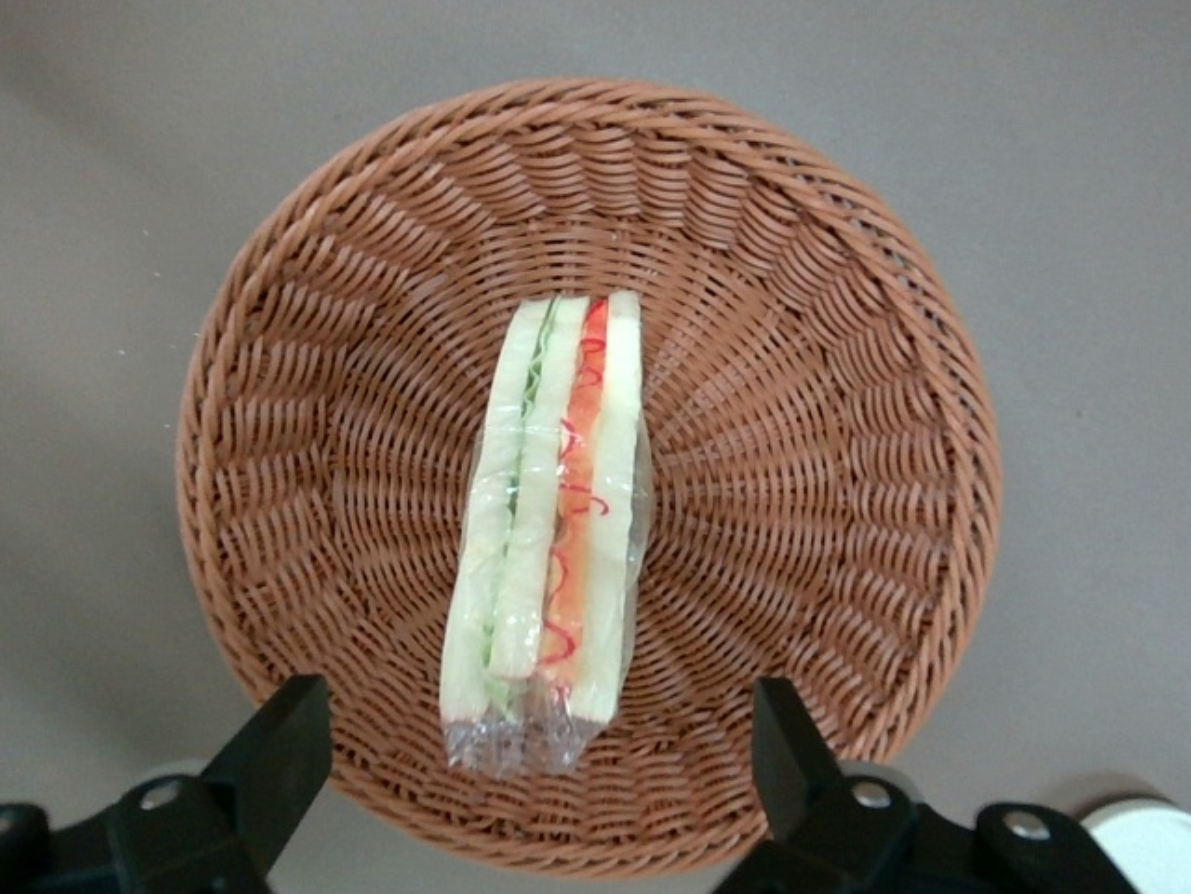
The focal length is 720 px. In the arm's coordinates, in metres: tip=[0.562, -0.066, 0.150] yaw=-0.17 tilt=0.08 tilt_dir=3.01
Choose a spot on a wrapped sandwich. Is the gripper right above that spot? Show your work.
Wrapped sandwich: pixel (555, 513)
Going straight down, the gripper lands at: (564, 630)
Gap right in the picture ≈ -0.005 m
Gap up in the picture ≈ 0.027 m
Picture right, in the arm's axes = (cos(yaw), sin(yaw)) = (cos(-0.17), sin(-0.17)) = (0.986, -0.169)
Picture up, in the arm's axes = (-sin(yaw), cos(yaw)) = (0.169, 0.986)
Move = gap right · picture right + gap up · picture up = -0.005 · (0.986, -0.169) + 0.027 · (0.169, 0.986) = (0.000, 0.027) m
Goal = tip + move = (0.562, -0.066) + (0.000, 0.027) = (0.562, -0.039) m
Distance to move = √(0.000² + 0.027²) = 0.027 m
Lined up (within 0.02 m)? 0.027 ≥ 0.02, so no
